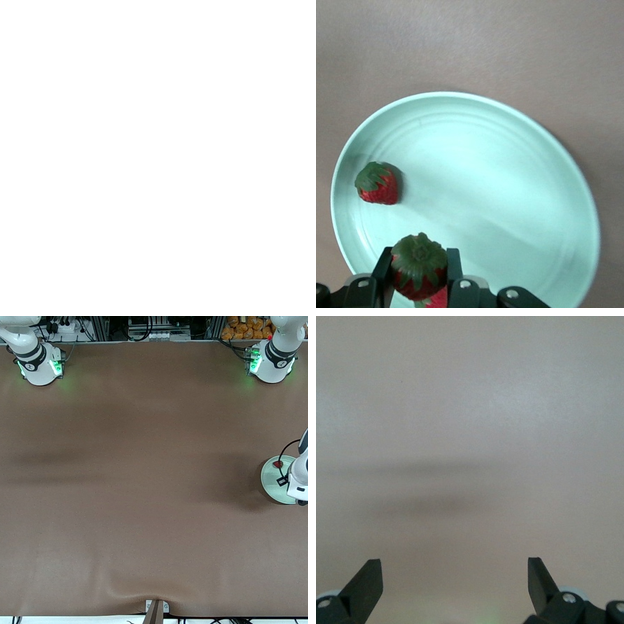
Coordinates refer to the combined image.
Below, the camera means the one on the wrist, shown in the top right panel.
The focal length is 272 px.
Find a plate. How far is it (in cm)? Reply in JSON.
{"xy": [506, 181], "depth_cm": 19.3}
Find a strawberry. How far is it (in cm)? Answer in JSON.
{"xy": [419, 265], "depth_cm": 13.6}
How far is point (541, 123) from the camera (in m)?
0.180
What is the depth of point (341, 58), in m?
0.218
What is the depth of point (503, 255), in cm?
20.8
